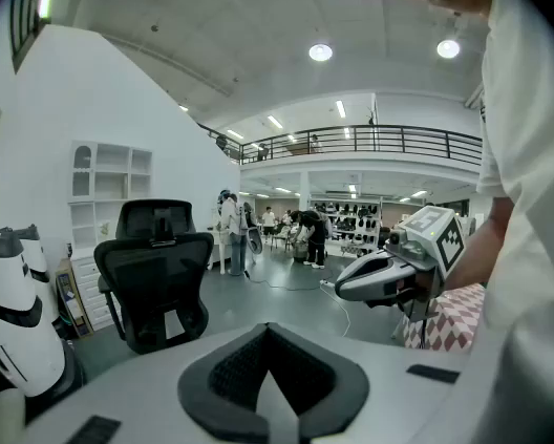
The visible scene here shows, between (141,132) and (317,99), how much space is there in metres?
6.142

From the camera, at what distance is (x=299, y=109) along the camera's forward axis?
6.139 m

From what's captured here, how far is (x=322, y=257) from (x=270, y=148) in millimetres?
4329

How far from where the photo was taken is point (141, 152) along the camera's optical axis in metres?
1.542

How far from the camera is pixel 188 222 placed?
2.181 ft

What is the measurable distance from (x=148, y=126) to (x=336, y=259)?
15.391ft

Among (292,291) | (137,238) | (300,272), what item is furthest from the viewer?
(300,272)

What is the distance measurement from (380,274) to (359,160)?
15.485ft

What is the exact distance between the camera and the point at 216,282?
90.22 inches

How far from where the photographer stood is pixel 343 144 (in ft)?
14.557

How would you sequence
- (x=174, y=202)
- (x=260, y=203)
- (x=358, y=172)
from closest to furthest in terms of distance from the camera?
1. (x=174, y=202)
2. (x=358, y=172)
3. (x=260, y=203)

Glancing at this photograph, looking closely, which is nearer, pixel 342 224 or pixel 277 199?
pixel 342 224

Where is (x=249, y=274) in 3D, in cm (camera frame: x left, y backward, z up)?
(50.2, -274.1, -95.6)

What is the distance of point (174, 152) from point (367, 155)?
4365 millimetres

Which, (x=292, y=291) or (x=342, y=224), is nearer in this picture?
(x=292, y=291)

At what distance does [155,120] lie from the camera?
5.581 feet

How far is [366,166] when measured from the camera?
3.980m

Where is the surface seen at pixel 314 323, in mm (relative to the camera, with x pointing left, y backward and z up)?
(-416, -1463, -1069)

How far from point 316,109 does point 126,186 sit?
7.170 m

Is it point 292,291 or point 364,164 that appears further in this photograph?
point 364,164

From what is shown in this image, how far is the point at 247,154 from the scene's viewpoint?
6.355 metres

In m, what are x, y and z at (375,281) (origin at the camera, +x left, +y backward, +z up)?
(-0.134, -0.188, -0.077)

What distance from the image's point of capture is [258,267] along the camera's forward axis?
10.485 feet
